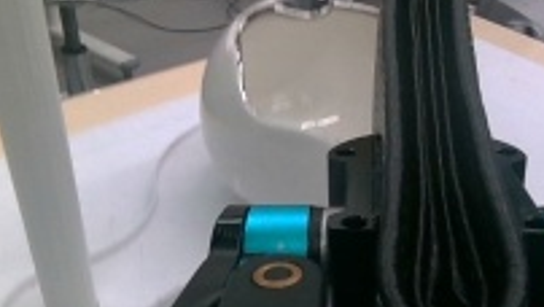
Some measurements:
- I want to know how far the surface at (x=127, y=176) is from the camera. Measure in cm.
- 36.4 centimetres
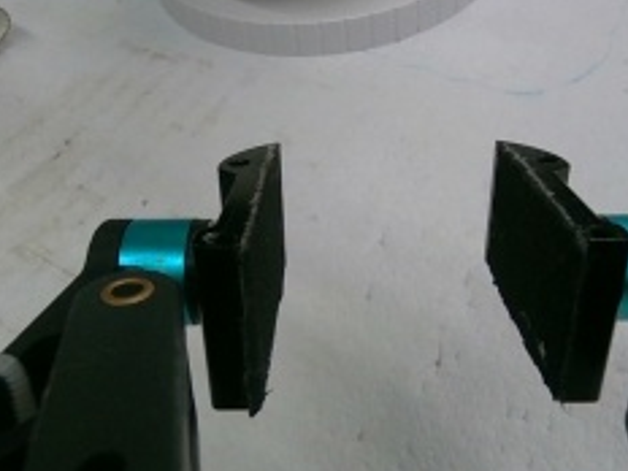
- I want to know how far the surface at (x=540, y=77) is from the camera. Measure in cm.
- 21.2 centimetres
